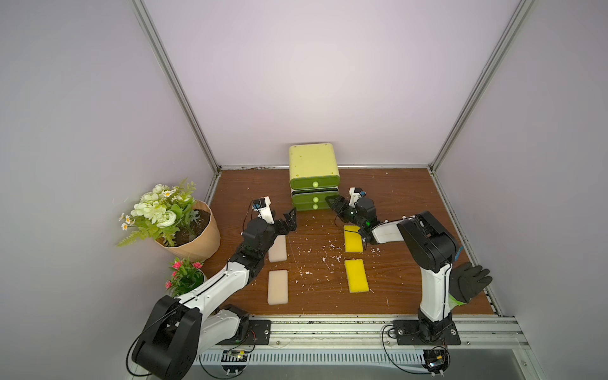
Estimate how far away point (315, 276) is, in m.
0.871
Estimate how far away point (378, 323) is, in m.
0.782
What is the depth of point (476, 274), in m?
0.857
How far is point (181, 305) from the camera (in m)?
0.446
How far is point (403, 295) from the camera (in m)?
0.825
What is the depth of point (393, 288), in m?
0.839
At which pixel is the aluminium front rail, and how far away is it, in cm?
(289, 333), 76.3 cm
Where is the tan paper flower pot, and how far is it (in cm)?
(205, 245), 79.2 cm
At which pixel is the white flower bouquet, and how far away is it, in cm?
(160, 213), 66.9 cm
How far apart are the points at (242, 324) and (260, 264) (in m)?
0.185
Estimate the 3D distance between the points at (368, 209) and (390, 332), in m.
0.410
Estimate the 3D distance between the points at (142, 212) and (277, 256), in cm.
47.4
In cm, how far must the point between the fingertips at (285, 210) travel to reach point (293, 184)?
12.2
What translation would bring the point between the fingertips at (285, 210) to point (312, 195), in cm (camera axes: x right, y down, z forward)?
9.8, -5.2, 11.1
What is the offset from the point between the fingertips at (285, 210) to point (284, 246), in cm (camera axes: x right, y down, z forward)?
-1.6, 15.4, 9.0
